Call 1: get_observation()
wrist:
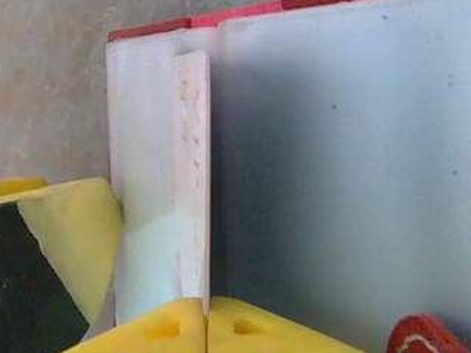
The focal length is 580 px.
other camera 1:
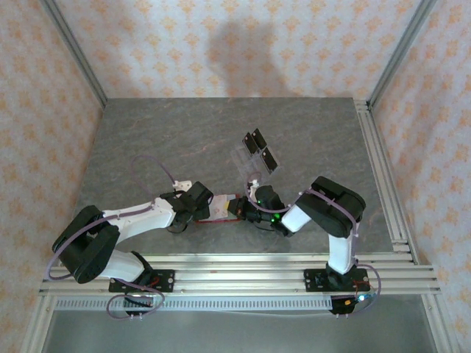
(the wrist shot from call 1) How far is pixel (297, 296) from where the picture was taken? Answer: 0.103 m
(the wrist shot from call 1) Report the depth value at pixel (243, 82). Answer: 0.110 m
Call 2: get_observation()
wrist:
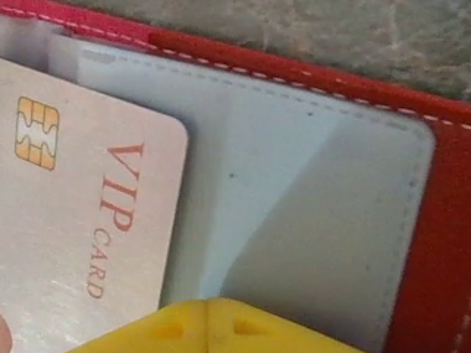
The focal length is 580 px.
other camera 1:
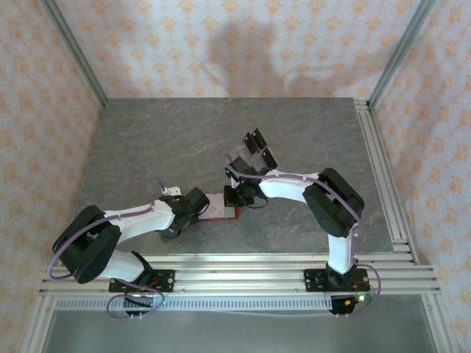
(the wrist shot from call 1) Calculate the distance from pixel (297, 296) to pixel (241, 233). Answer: 0.020 m
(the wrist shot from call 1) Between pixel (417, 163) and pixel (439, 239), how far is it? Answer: 0.010 m
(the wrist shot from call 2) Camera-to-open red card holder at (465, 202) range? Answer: 0.078 m
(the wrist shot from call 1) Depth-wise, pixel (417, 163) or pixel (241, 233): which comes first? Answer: pixel (417, 163)
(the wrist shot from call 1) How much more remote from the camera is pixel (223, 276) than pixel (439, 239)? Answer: 0.052 m
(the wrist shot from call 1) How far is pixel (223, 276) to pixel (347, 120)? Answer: 0.053 m
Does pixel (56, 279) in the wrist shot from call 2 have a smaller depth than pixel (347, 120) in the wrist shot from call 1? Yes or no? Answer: no
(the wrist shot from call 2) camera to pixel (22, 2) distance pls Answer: 0.099 m
